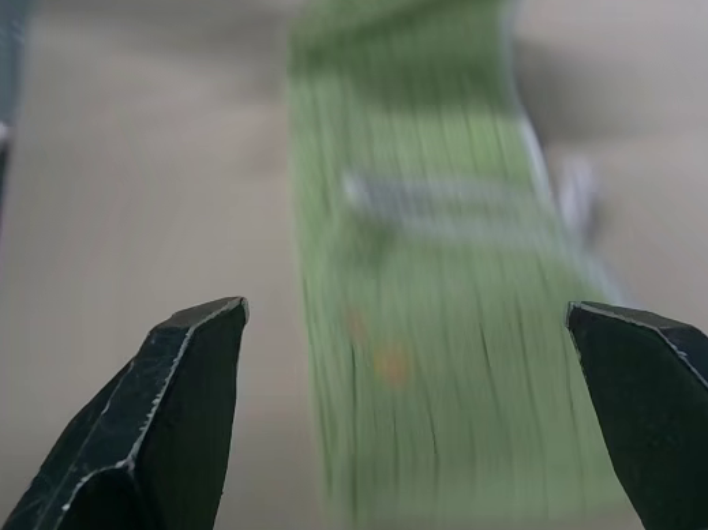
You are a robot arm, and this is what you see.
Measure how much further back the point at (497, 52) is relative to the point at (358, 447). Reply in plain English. The gap is 8.4 centimeters.
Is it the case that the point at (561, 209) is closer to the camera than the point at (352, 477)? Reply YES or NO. NO
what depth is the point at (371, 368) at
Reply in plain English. Roughly 21.0 centimeters from the viewpoint.
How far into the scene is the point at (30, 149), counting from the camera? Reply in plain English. About 24.2 centimeters.
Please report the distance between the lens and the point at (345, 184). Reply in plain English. 24.5 centimeters, roughly.
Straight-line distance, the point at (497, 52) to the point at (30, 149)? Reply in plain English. ~23.1 centimeters
